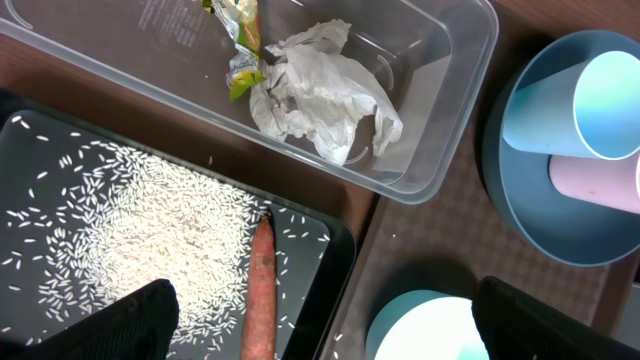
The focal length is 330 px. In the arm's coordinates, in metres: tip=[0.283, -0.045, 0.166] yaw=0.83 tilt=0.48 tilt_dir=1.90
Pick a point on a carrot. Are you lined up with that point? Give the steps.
Carrot: at (258, 340)
Going straight down, the gripper lands at: (268, 214)
Gap right in the image ~ -0.008 m
Gap up in the image ~ -0.093 m
Image right, in the arm's axes = (cos(yaw), sin(yaw)) = (cos(0.83), sin(0.83)) = (0.675, 0.738)
Image up, in the arm's axes = (-sin(yaw), cos(yaw)) = (-0.738, 0.675)
Move = gap right * image right + gap up * image up = -0.008 * (0.675, 0.738) + (-0.093) * (-0.738, 0.675) = (0.063, -0.069) m
New position = tip + move = (0.283, -0.045) + (0.063, -0.069) = (0.346, -0.114) m
Length of the move = sqrt(0.063**2 + (-0.069)**2) = 0.093 m
Lined up (within 0.02 m)? 0.093 >= 0.02, so no
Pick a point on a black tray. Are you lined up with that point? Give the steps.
Black tray: at (314, 280)
Going straight down, the gripper lands at: (268, 214)
Gap right in the image ~ 0.039 m
Gap up in the image ~ -0.058 m
Image right, in the arm's axes = (cos(yaw), sin(yaw)) = (cos(0.83), sin(0.83)) = (0.675, 0.738)
Image up, in the arm's axes = (-sin(yaw), cos(yaw)) = (-0.738, 0.675)
Move = gap right * image right + gap up * image up = 0.039 * (0.675, 0.738) + (-0.058) * (-0.738, 0.675) = (0.069, -0.010) m
New position = tip + move = (0.283, -0.045) + (0.069, -0.010) = (0.352, -0.055) m
Length of the move = sqrt(0.069**2 + (-0.010)**2) = 0.070 m
Lined up (within 0.02 m)? 0.070 >= 0.02, so no
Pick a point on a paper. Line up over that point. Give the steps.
Paper: at (318, 93)
Going straight down, the gripper lands at: (268, 214)
Gap right in the image ~ 0.027 m
Gap up in the image ~ 0.087 m
Image right, in the arm's axes = (cos(yaw), sin(yaw)) = (cos(0.83), sin(0.83)) = (0.675, 0.738)
Image up, in the arm's axes = (-sin(yaw), cos(yaw)) = (-0.738, 0.675)
Move = gap right * image right + gap up * image up = 0.027 * (0.675, 0.738) + 0.087 * (-0.738, 0.675) = (-0.046, 0.079) m
New position = tip + move = (0.283, -0.045) + (-0.046, 0.079) = (0.237, 0.034) m
Length of the move = sqrt((-0.046)**2 + 0.079**2) = 0.091 m
Lined up already (within 0.02 m)? 0.091 >= 0.02, so no
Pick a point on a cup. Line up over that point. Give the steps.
Cup: at (572, 114)
Going straight down, the gripper lands at: (268, 214)
Gap right in the image ~ 0.206 m
Gap up in the image ~ 0.079 m
Image right, in the arm's axes = (cos(yaw), sin(yaw)) = (cos(0.83), sin(0.83)) = (0.675, 0.738)
Image up, in the arm's axes = (-sin(yaw), cos(yaw)) = (-0.738, 0.675)
Move = gap right * image right + gap up * image up = 0.206 * (0.675, 0.738) + 0.079 * (-0.738, 0.675) = (0.081, 0.205) m
New position = tip + move = (0.283, -0.045) + (0.081, 0.205) = (0.364, 0.160) m
Length of the move = sqrt(0.081**2 + 0.205**2) = 0.220 m
Lined up already (within 0.02 m)? 0.220 >= 0.02, so no
